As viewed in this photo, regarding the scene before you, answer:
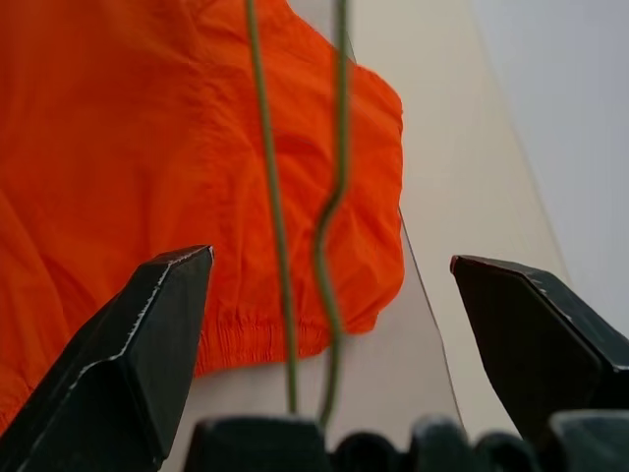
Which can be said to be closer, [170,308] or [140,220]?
[170,308]

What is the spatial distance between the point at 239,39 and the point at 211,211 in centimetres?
13.3

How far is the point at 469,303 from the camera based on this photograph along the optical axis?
0.094 m

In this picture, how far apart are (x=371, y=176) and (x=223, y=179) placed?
12.0cm

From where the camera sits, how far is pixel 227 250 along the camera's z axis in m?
0.215

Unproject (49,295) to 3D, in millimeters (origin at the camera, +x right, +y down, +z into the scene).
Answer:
(-111, 26, 164)

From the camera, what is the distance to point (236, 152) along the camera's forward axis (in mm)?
241

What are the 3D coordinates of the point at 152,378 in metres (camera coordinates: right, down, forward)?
(-0.026, 0.024, 0.063)

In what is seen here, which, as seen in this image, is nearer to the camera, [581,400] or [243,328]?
[581,400]

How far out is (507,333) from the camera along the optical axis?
0.077m

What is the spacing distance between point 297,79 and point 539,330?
0.869 feet

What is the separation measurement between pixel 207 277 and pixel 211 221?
0.122m

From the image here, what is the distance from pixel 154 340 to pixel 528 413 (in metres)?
0.069

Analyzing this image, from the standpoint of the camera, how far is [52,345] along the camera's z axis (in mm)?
158

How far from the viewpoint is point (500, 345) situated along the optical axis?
0.079 metres

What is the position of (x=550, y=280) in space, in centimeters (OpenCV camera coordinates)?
(4.5, 0.9, 7.2)

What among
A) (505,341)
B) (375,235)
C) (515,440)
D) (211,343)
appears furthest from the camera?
(375,235)

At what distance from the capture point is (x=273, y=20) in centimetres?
29.4

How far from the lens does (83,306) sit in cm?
16.9

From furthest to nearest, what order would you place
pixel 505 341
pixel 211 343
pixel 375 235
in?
pixel 375 235
pixel 211 343
pixel 505 341

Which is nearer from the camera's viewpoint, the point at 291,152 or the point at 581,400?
the point at 581,400

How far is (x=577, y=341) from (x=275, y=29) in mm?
298

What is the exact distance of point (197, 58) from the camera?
246mm
